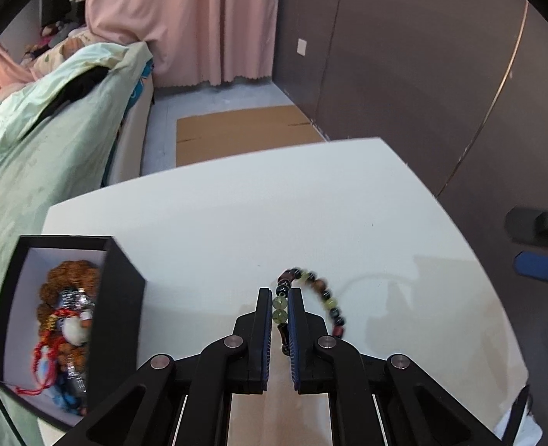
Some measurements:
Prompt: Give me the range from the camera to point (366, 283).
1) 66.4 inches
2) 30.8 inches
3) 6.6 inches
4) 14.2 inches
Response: 3

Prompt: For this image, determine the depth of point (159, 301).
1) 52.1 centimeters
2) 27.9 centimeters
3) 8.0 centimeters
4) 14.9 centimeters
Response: 4

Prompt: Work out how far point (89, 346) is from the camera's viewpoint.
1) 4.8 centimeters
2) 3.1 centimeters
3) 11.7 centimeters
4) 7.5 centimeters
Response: 4

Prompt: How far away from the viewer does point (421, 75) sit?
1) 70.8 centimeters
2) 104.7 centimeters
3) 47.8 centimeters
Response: 3

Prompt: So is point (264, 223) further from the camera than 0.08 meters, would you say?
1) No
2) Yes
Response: 2

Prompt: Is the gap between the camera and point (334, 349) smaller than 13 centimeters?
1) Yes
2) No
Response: 1

